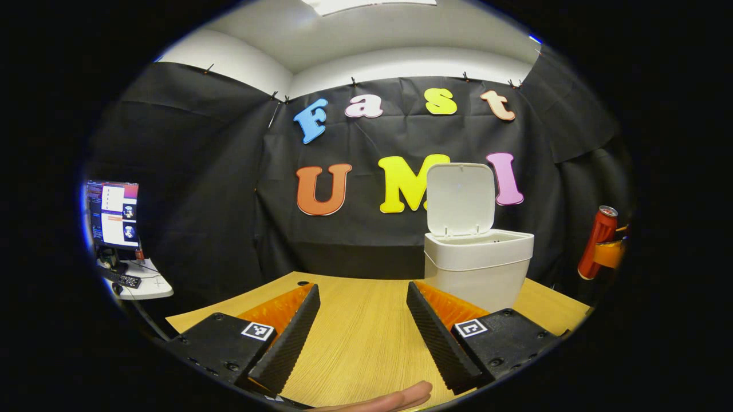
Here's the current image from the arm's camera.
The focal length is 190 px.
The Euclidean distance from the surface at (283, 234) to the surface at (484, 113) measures 1381 mm.
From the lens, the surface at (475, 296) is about 240 mm away.
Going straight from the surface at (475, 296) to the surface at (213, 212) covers 981 mm.
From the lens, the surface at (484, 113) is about 748 mm away.
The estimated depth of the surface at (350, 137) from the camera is 903 mm.
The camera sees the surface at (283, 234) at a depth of 881 mm.
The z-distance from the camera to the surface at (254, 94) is 760 mm.
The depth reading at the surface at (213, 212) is 636 mm.
